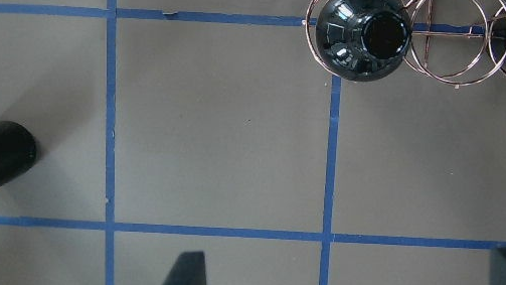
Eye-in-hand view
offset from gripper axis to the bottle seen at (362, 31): Right 1.5 cm, up 7.9 cm
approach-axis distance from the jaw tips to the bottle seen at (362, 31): 9.3 cm
